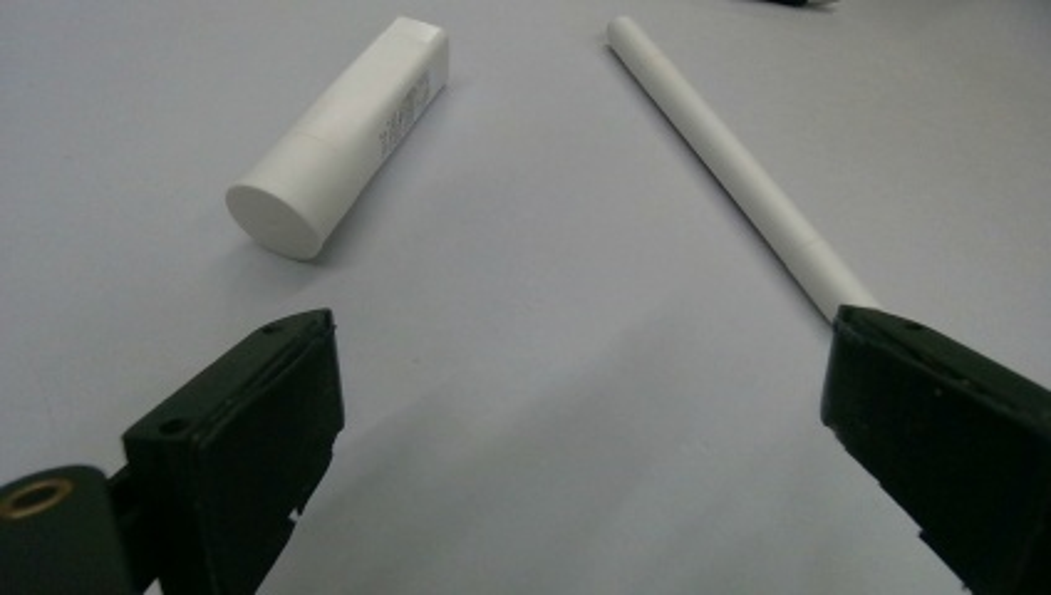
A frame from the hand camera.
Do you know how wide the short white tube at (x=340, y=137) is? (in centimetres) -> approximately 2.3 cm
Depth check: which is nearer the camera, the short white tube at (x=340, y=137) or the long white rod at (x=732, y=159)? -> the short white tube
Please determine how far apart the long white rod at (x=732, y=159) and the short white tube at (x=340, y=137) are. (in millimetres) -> approximately 118 mm
